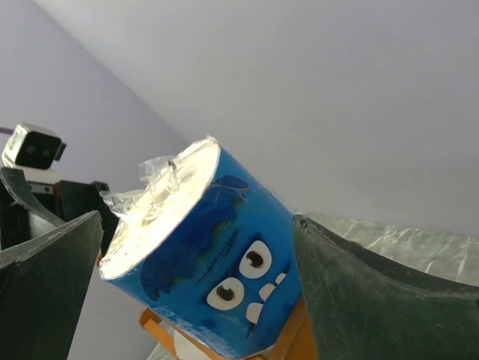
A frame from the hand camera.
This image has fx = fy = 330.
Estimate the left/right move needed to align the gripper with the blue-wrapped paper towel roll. Right 0.1 centimetres
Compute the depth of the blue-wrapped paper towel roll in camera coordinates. 16.8 centimetres
